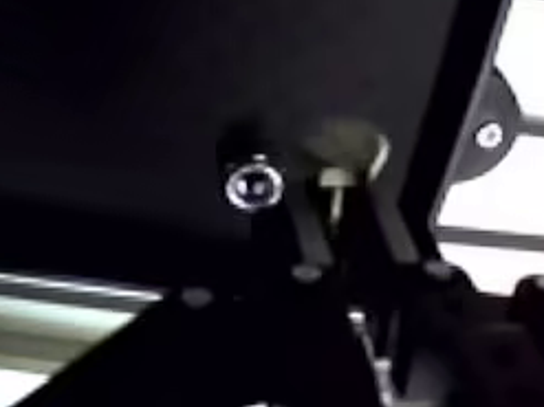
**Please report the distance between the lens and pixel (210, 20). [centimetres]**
The depth is 24.7 cm.

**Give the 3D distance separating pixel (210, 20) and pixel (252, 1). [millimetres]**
I'd say 14 mm.

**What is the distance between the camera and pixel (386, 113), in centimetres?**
Close to 27.1 cm.

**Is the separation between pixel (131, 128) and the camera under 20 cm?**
no

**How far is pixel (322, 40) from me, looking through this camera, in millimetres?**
254 mm or so.

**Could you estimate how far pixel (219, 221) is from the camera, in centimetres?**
I'd estimate 28.9 cm.

